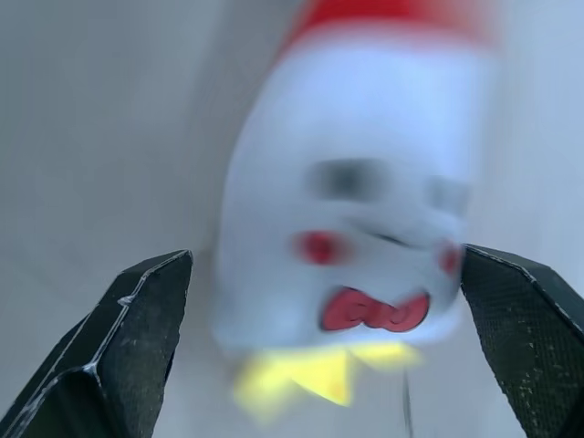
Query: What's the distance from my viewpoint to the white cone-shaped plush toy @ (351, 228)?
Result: about 3.2 in
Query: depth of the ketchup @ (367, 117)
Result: not in the image
